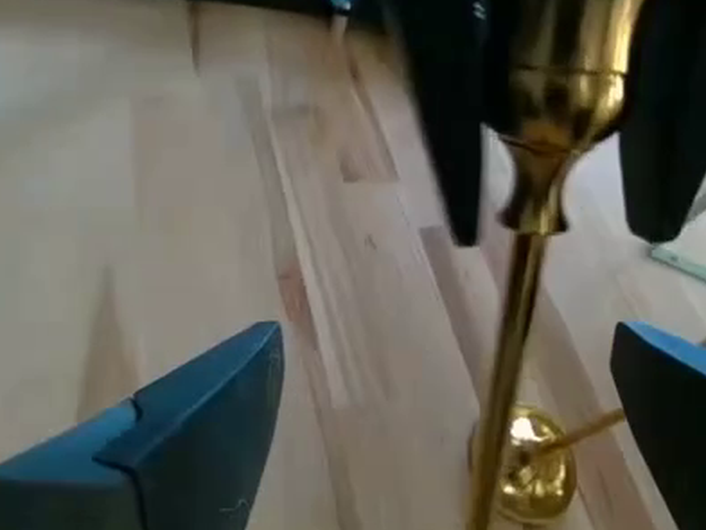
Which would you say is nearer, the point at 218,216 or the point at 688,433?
the point at 688,433

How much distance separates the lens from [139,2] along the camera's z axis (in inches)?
17.20

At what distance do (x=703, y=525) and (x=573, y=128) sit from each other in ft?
0.192

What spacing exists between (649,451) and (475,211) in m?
0.049

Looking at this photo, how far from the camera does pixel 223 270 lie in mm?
342

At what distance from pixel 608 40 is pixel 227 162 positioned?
0.333m

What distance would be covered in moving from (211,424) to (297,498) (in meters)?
0.232

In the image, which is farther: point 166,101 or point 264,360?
point 166,101

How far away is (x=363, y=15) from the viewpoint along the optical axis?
50.2 cm

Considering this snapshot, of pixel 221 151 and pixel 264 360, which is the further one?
pixel 221 151

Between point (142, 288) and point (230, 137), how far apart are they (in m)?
0.126

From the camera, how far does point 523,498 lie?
1.022 ft

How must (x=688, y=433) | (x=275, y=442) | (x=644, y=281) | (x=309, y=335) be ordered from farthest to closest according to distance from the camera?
1. (x=644, y=281)
2. (x=309, y=335)
3. (x=275, y=442)
4. (x=688, y=433)

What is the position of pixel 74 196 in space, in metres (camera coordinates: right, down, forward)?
(-0.155, -0.039, 0.339)

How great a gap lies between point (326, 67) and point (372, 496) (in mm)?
321

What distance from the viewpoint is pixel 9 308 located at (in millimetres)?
298

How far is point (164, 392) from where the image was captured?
0.256 feet

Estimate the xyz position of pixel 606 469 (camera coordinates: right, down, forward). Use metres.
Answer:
(0.154, 0.125, 0.346)

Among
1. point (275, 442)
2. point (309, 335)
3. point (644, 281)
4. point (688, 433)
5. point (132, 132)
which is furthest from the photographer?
point (644, 281)

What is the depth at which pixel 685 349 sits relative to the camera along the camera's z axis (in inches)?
3.43

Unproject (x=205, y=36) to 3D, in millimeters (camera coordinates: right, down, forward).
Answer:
(-109, -171, 439)

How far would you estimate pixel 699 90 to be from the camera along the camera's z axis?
7.7 cm

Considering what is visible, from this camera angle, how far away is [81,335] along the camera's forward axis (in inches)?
11.84
